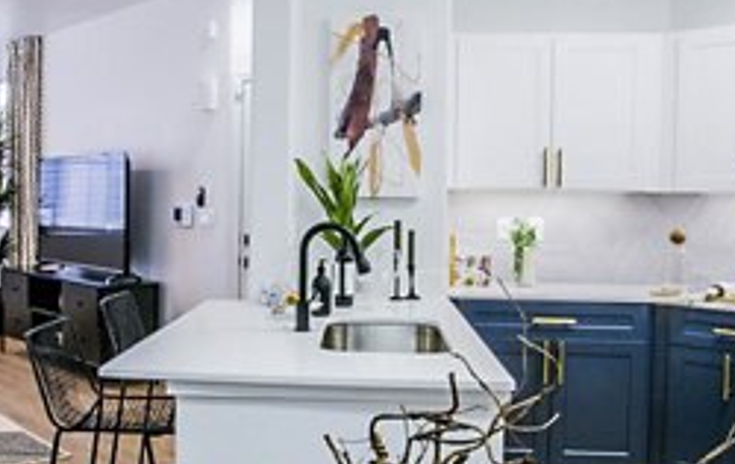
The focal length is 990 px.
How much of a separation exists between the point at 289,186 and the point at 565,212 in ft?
5.85

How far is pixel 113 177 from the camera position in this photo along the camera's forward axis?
697cm

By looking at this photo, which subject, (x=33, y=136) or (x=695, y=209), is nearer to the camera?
(x=695, y=209)

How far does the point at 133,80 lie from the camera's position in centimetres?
716

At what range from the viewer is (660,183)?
4.98 m

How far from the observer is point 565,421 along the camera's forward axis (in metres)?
4.68

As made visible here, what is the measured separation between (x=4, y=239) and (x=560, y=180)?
567cm

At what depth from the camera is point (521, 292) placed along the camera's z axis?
4.73m

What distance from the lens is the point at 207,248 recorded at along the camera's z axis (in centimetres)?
639

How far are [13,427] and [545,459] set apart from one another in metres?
2.83

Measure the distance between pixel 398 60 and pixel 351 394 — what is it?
223cm

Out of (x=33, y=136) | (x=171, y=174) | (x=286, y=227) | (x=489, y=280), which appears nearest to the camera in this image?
(x=286, y=227)

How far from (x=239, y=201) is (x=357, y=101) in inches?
77.6

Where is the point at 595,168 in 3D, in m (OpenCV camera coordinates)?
(1.09, -0.30, 4.97)

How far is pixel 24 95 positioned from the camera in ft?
27.5

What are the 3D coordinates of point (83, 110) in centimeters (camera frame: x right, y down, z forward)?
(-231, -99, 782)

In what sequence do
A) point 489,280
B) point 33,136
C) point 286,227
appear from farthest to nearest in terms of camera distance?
point 33,136
point 489,280
point 286,227

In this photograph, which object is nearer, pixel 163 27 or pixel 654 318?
pixel 654 318

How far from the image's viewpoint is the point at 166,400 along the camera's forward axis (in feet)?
13.3

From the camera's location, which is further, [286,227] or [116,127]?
[116,127]

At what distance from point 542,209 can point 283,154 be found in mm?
1746

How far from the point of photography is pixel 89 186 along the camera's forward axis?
7241 millimetres

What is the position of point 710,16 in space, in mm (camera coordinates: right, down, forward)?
(1629, -1040, 5026)
